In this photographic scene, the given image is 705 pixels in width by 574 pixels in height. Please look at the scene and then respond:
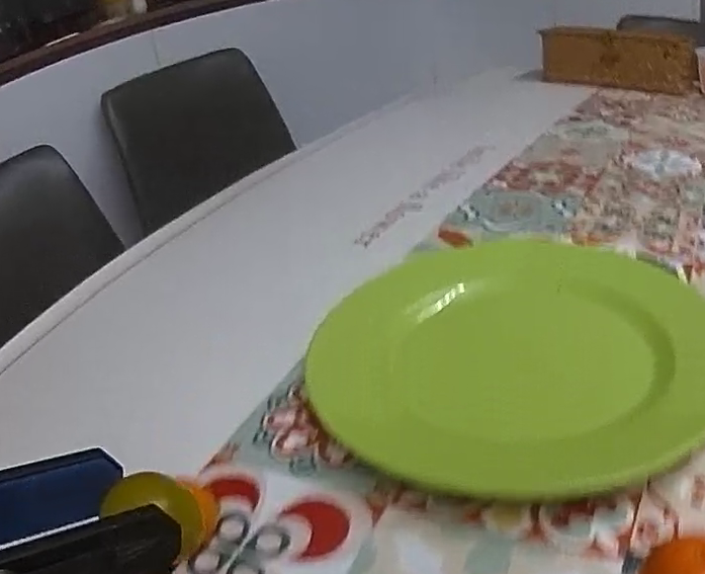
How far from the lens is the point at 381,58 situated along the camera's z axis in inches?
70.95

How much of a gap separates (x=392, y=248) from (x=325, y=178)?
0.737ft

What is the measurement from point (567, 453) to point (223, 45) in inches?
50.69

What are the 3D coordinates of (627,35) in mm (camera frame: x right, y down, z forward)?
(423, -446, 915)

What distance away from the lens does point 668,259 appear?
0.40m

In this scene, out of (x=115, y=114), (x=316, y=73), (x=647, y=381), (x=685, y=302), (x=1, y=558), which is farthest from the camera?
(x=316, y=73)

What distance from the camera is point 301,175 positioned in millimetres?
696

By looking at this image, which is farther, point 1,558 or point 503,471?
point 503,471

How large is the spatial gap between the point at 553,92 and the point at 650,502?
2.791 feet

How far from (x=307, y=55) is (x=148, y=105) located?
558mm

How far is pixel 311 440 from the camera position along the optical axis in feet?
0.96

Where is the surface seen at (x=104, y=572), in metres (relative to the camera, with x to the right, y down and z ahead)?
(-0.053, 0.054, 0.112)

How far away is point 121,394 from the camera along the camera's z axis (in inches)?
14.59

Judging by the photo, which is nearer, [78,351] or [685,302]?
[685,302]

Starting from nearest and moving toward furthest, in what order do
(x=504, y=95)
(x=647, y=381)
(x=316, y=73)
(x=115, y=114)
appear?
1. (x=647, y=381)
2. (x=504, y=95)
3. (x=115, y=114)
4. (x=316, y=73)

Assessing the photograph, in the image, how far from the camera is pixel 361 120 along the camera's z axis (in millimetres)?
899

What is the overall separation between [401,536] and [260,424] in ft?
0.36

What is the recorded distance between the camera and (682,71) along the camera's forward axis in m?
0.89

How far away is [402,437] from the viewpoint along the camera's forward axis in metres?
0.26

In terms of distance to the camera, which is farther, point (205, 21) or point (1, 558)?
point (205, 21)

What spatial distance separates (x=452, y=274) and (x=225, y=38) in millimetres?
1138

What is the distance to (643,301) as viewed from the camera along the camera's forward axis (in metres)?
0.33

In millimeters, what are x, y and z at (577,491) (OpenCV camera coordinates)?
(82, 74, 209)
